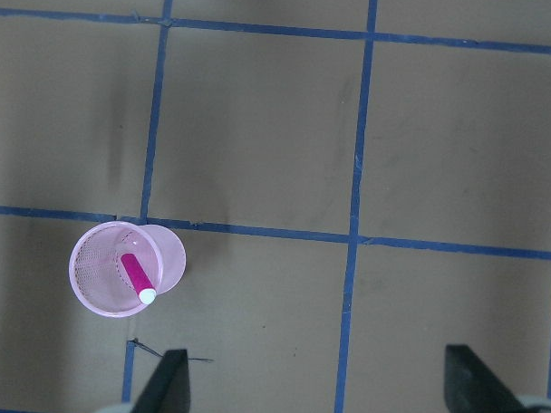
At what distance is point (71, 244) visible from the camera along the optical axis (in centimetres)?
50.1

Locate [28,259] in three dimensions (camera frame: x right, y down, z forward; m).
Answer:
(-0.293, 0.063, 0.503)

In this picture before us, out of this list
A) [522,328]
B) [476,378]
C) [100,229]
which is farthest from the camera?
[522,328]

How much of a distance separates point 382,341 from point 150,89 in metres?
0.400

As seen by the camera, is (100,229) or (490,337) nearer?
(100,229)

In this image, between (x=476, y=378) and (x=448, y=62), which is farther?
(x=448, y=62)

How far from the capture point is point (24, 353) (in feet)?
1.643

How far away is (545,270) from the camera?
1.560 feet

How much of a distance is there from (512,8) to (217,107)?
360mm

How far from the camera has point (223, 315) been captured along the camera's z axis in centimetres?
49.2

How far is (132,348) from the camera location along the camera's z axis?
495mm

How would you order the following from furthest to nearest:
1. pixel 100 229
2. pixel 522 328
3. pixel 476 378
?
pixel 522 328 > pixel 100 229 > pixel 476 378

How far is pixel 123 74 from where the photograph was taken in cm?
50.1

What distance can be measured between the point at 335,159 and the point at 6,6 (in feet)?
1.436

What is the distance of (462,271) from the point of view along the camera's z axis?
1.575 ft

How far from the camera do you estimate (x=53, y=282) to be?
1.643ft

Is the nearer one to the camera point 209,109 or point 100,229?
point 100,229

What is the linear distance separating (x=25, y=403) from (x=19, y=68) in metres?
0.399

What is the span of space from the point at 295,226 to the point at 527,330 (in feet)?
0.952

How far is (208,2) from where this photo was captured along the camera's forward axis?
0.498m

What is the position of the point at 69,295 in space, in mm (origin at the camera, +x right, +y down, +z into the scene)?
(-243, 105, 500)

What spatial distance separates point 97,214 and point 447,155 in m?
0.414

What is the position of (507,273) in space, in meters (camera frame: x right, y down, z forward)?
(0.266, 0.077, 0.478)
